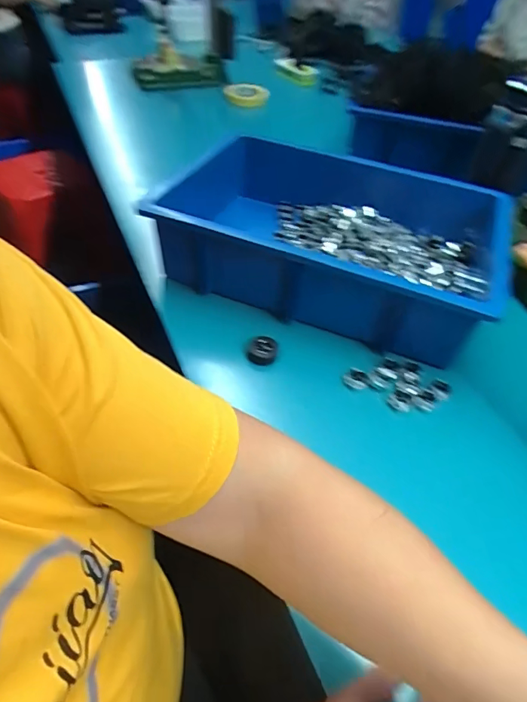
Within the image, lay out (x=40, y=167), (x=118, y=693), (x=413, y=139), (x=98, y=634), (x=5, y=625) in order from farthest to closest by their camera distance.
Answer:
(x=40, y=167) → (x=413, y=139) → (x=118, y=693) → (x=98, y=634) → (x=5, y=625)

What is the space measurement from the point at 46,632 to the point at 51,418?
0.295 ft

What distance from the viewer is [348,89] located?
147.2cm

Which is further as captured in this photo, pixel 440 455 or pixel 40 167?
pixel 40 167

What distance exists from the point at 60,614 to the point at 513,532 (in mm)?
458

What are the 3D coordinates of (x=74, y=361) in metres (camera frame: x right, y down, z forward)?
(-0.087, 0.005, 0.210)

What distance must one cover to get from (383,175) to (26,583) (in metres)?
0.798

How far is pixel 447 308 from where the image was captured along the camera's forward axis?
489 mm

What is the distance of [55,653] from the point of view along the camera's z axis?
0.198 metres

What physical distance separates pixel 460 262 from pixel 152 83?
167.9 cm

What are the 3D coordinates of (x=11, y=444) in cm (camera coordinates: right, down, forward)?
(-10.2, 3.8, 18.5)

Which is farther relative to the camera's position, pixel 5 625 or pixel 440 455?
pixel 440 455

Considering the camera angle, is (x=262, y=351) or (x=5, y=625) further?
(x=262, y=351)

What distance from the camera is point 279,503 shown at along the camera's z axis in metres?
0.257

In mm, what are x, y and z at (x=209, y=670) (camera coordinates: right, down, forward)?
(-61, 359, 513)

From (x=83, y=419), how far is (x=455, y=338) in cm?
44.4

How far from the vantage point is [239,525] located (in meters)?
0.261

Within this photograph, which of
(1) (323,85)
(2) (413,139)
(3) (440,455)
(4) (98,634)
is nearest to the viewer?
(4) (98,634)

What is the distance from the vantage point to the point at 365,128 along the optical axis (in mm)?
1031

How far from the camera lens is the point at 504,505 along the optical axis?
48.9 cm

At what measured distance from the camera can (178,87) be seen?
1.728 meters

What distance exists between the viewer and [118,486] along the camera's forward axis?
0.722 ft

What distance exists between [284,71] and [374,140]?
1.079 meters
